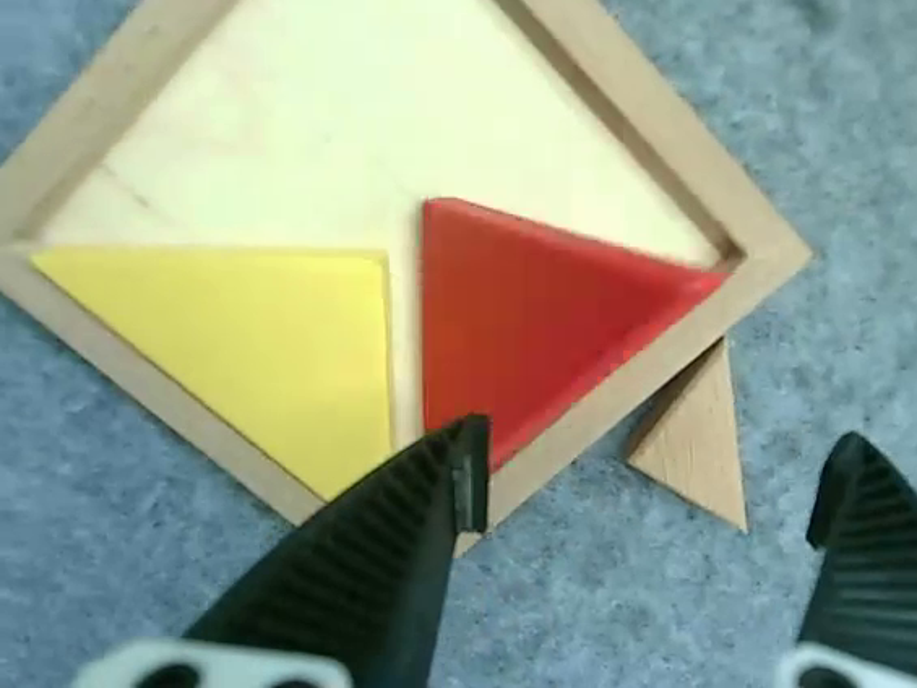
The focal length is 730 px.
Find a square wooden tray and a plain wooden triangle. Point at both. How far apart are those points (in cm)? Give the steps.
Square wooden tray: pixel (633, 88), depth: about 13.5 cm
Plain wooden triangle: pixel (697, 437), depth: about 15.6 cm
Gap in the image plane: about 7.0 cm
Depth gap = 15.6 - 13.5 = 2.1 cm
Straight-line distance = sqrt(gap in the image plane^2 + depth gap^2) = sqrt(7.0^2 + 2.1^2) = 7.3 cm
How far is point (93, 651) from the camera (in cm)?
17.9
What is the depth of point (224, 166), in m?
0.143
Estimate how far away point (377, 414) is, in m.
0.152
